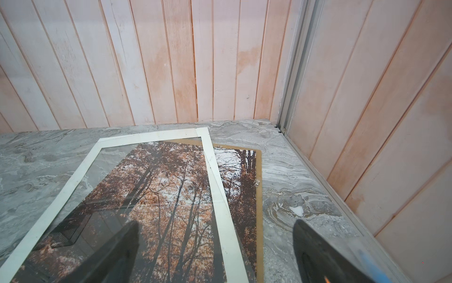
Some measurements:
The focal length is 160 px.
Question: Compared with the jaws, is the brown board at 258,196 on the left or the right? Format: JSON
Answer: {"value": "right"}

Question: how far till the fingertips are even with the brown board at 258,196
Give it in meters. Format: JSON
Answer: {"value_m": 0.148}

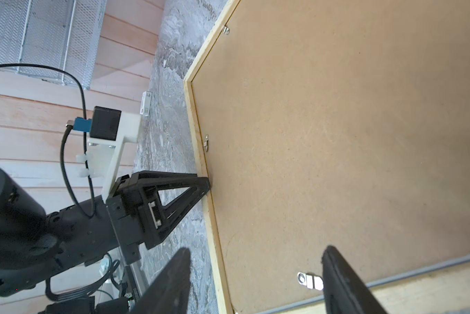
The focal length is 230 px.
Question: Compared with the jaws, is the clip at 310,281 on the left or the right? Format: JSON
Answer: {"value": "right"}

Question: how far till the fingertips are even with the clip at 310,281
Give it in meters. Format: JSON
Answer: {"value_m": 0.046}

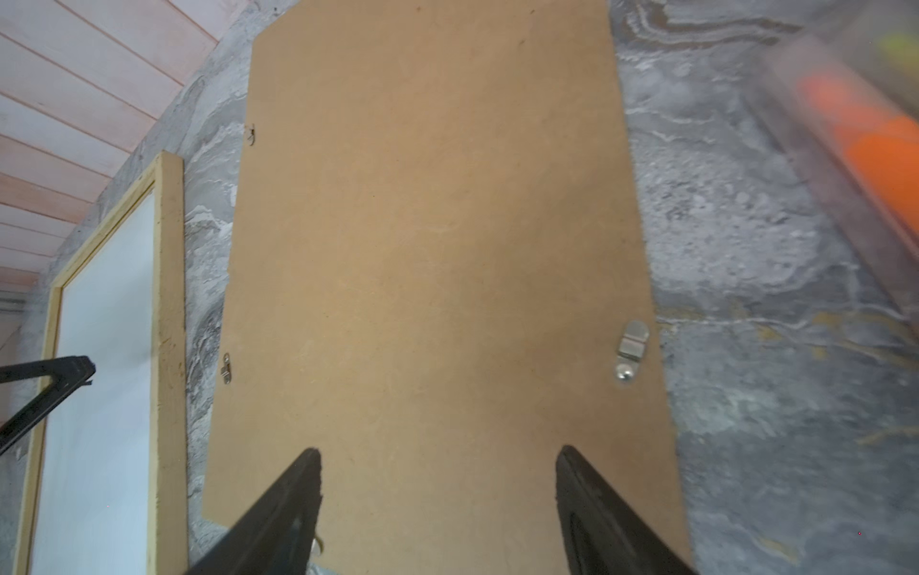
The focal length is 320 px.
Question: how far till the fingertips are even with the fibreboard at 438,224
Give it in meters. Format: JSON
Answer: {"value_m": 0.114}

